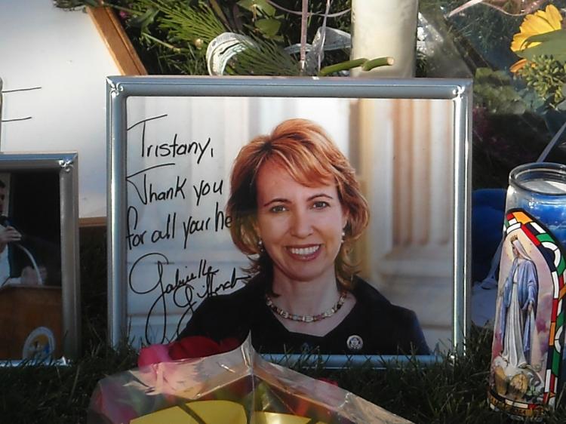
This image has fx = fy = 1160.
<question>Can you estimate how wide the silver picture frame located at (290, 91) actually is?
Options: 84 mm | 274 mm | 125 mm | 185 mm</question>
<answer>274 mm</answer>
<question>width of the framed photograph located at (291, 213)?
Options: 274 mm | 164 mm</question>
<answer>274 mm</answer>
<question>Of the framed photograph located at (291, 213) and the cellophane flower wrap located at (226, 394), which lies nearer to the camera?
Options: the framed photograph | the cellophane flower wrap</question>
<answer>the cellophane flower wrap</answer>
<question>How far would I have to move to get from the framed photograph located at (291, 213) to the cellophane flower wrap located at (226, 394) in a straight line?
Options: 190 mm | 343 mm</question>
<answer>190 mm</answer>
